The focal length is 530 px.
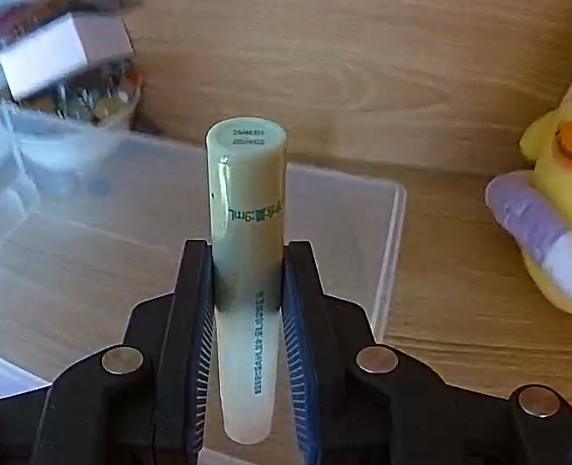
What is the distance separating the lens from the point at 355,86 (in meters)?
0.375

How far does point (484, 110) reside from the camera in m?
0.366

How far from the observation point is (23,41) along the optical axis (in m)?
0.319

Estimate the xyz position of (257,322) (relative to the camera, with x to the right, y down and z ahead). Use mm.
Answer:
(-6, 20, 118)

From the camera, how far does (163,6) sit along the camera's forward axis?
35.9cm

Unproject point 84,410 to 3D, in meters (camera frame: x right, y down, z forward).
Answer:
(-0.027, 0.026, 0.067)

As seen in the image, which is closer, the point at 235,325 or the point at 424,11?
the point at 235,325

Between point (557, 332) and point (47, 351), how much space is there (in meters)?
0.298

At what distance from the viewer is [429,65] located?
353mm

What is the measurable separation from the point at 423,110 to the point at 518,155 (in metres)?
0.088

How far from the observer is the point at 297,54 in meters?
0.366

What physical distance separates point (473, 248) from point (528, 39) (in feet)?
0.490

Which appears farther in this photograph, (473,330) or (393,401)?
(473,330)

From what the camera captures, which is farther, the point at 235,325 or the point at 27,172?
the point at 27,172

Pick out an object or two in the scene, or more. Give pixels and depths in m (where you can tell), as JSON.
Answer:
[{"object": "clear bin", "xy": [337, 211]}, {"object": "pale green tube", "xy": [247, 211], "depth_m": 0.104}]

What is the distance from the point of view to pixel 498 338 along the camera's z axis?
291 mm

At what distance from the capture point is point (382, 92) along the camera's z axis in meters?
0.374

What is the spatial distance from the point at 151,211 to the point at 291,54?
151 millimetres
